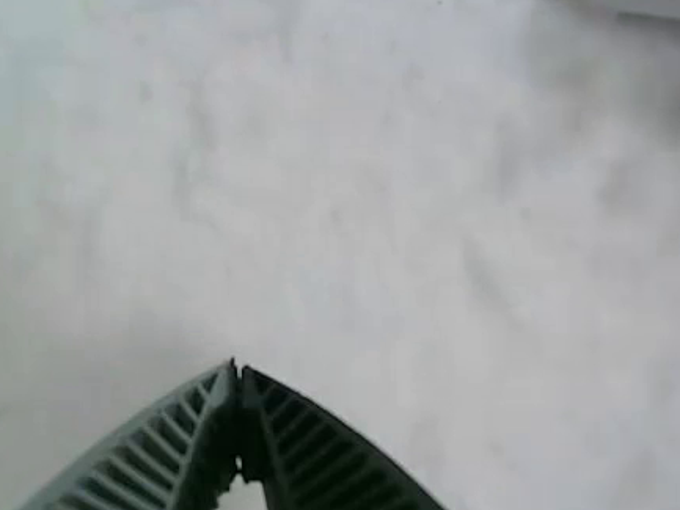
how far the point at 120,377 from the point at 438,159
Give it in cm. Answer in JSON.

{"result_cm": 7.5}

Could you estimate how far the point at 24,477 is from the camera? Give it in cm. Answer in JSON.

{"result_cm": 13.4}

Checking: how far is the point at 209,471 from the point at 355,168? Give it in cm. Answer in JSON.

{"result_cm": 6.6}

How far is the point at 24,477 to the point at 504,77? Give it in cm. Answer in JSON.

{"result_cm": 12.1}

